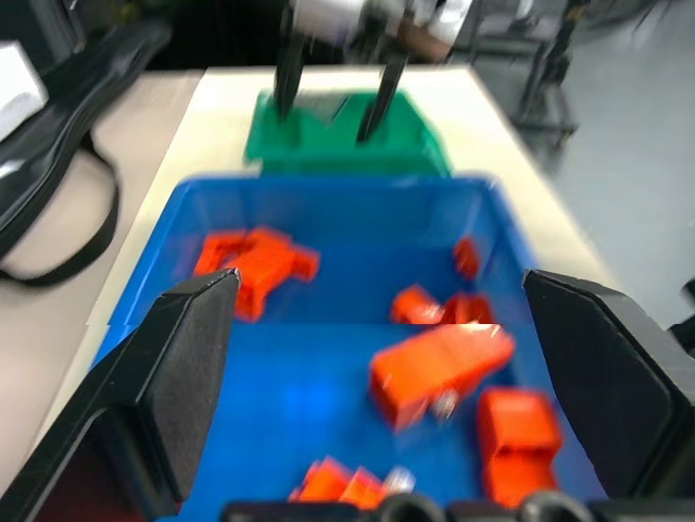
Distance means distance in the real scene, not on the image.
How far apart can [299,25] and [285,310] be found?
191 millimetres

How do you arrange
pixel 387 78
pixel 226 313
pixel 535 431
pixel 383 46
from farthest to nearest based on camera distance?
pixel 387 78, pixel 383 46, pixel 535 431, pixel 226 313

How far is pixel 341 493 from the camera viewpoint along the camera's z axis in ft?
0.616

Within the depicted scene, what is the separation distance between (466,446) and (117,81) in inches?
22.01

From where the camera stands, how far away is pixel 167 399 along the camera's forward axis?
0.211 ft

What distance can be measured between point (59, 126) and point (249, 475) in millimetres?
386

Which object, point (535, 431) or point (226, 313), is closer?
point (226, 313)

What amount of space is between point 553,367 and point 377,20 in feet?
0.787

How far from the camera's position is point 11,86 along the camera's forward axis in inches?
15.68

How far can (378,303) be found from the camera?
0.291 metres

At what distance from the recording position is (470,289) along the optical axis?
0.300m

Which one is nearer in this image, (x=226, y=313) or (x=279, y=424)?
(x=226, y=313)

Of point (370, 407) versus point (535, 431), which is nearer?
point (535, 431)

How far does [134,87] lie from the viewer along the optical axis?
22.24 inches

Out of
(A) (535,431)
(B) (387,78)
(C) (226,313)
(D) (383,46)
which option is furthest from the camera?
(B) (387,78)

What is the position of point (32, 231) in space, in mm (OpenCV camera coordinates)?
(-256, -25, 341)

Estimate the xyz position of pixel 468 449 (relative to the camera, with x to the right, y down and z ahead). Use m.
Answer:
(0.061, 0.096, 0.219)

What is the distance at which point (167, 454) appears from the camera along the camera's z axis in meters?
0.064

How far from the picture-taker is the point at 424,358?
0.222 meters

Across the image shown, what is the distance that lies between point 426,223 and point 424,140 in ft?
0.319

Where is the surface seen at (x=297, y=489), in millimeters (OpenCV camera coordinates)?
(-25, 109, 203)

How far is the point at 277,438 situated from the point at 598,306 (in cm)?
18.9

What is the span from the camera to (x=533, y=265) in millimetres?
242
